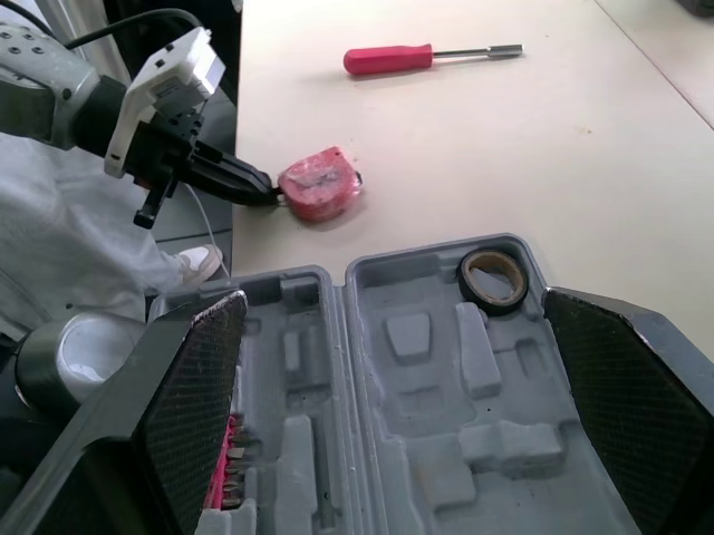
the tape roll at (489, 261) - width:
0.044m
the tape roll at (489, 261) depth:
0.286m
